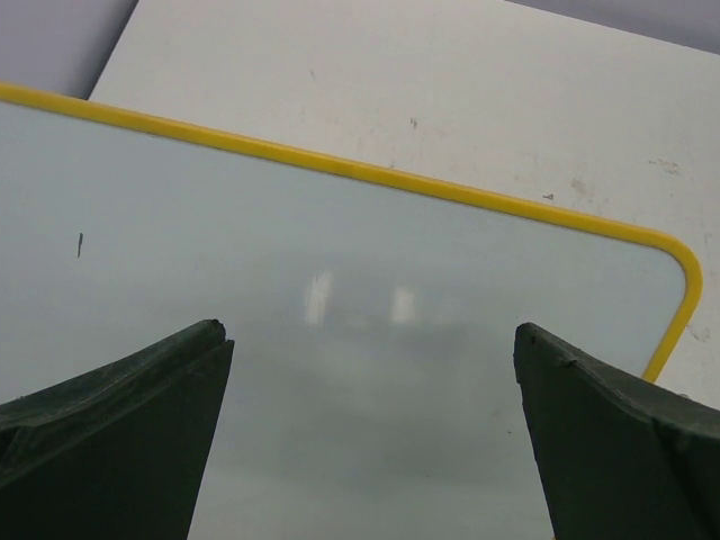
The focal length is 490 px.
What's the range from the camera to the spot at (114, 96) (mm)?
466 mm

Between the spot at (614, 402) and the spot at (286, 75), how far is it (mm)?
488 mm

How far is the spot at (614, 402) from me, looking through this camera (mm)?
81 mm

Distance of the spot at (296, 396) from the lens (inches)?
9.5 in

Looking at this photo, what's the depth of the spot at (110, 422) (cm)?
8.9 cm

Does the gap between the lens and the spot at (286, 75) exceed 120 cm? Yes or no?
No

